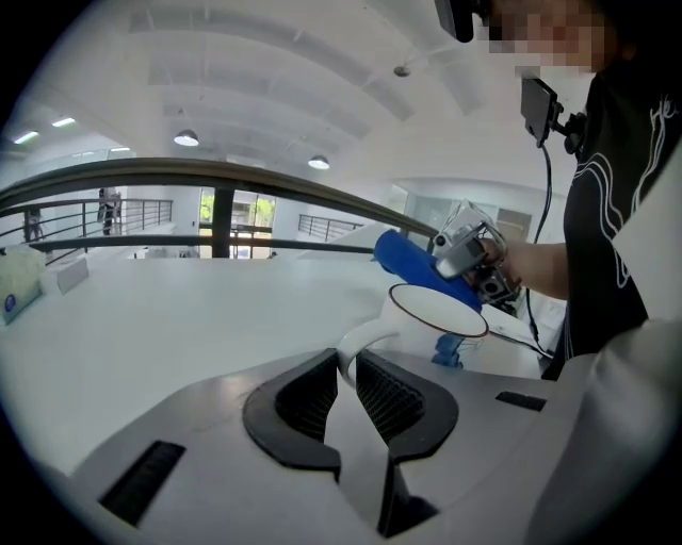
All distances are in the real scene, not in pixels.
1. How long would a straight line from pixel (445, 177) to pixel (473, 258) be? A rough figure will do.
~135in
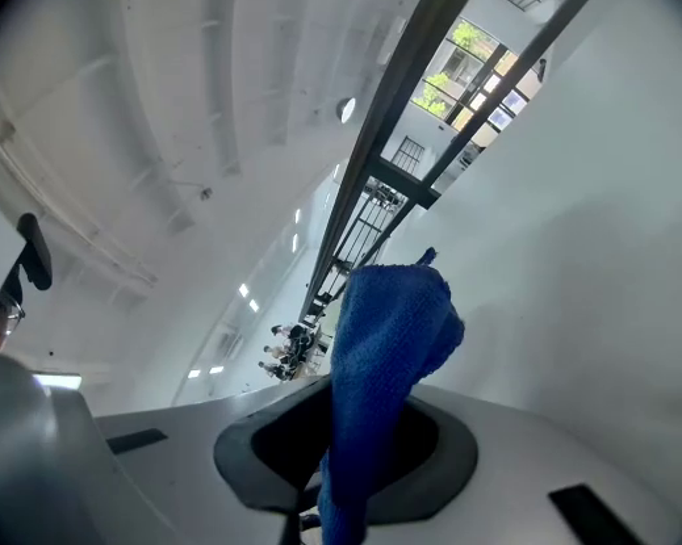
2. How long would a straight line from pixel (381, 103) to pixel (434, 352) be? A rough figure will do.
~22in
